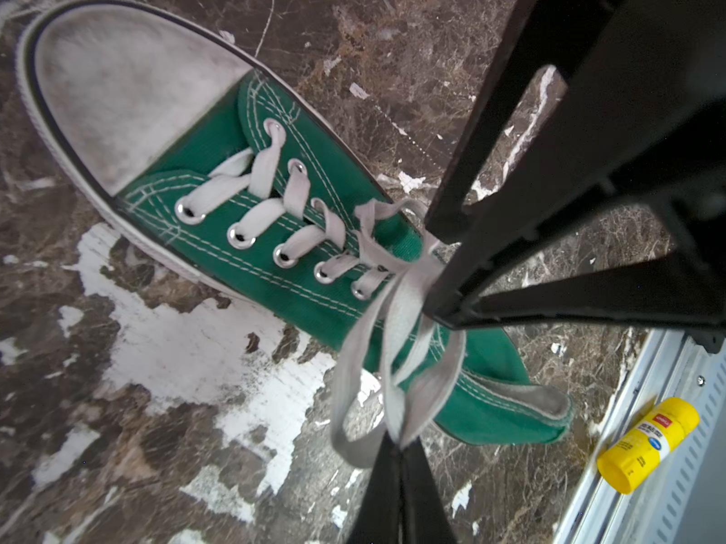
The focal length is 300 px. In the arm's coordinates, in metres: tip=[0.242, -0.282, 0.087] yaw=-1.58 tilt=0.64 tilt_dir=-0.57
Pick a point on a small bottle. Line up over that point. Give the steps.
Small bottle: pixel (626, 463)
Going straight down, the gripper lands at: (341, 380)
Gap right in the picture ≈ 0.210 m
Gap up in the picture ≈ -0.073 m
Picture right, in the arm's axes = (cos(yaw), sin(yaw)) = (cos(-1.58), sin(-1.58)) = (-0.009, -1.000)
Picture up, in the arm's axes = (-sin(yaw), cos(yaw)) = (1.000, -0.009)
Move = gap right × picture right + gap up × picture up = 0.210 × (-0.009, -1.000) + (-0.073) × (1.000, -0.009) = (-0.075, -0.209) m
New position = tip + move = (0.242, -0.282) + (-0.075, -0.209) = (0.167, -0.491) m
Distance to move = √((-0.075)² + (-0.209)²) = 0.222 m
Lined up already (within 0.02 m)? 0.222 ≥ 0.02, so no
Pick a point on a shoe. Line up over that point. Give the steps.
Shoe: pixel (203, 157)
Going straight down, the gripper lands at: (341, 380)
Gap right in the picture ≈ -0.062 m
Gap up in the picture ≈ 0.092 m
Picture right, in the arm's axes = (cos(yaw), sin(yaw)) = (cos(-1.58), sin(-1.58)) = (-0.009, -1.000)
Picture up, in the arm's axes = (-sin(yaw), cos(yaw)) = (1.000, -0.009)
Move = gap right × picture right + gap up × picture up = -0.062 × (-0.009, -1.000) + 0.092 × (1.000, -0.009) = (0.093, 0.061) m
New position = tip + move = (0.242, -0.282) + (0.093, 0.061) = (0.335, -0.221) m
Distance to move = √(0.093² + 0.061²) = 0.111 m
Lined up already (within 0.02 m)? 0.111 ≥ 0.02, so no
